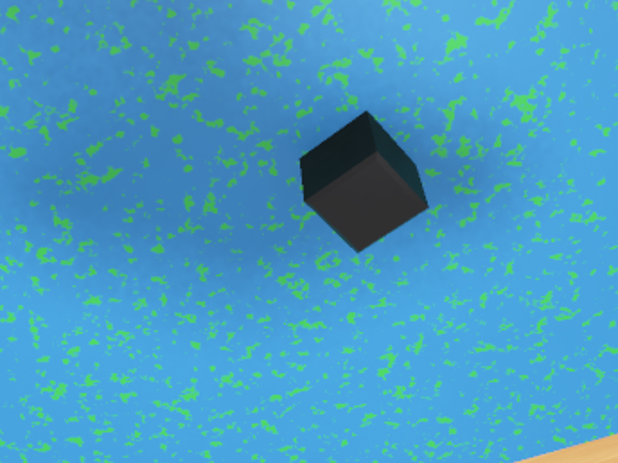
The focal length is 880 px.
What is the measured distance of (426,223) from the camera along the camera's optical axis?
244mm

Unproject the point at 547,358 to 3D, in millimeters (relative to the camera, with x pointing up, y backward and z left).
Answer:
(-40, -280, -75)

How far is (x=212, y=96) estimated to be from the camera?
21.6 cm

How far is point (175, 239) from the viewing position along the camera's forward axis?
24.2 centimetres

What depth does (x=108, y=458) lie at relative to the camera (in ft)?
0.97

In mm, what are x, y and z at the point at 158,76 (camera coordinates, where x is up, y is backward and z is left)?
(38, -212, 36)

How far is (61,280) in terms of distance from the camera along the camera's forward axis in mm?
248

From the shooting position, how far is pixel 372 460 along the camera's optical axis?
0.31 meters

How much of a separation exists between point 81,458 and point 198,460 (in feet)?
0.13

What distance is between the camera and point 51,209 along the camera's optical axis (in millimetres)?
233

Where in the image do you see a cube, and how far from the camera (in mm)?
(361, 183), 208 mm

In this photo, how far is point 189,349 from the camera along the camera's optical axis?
26.8cm
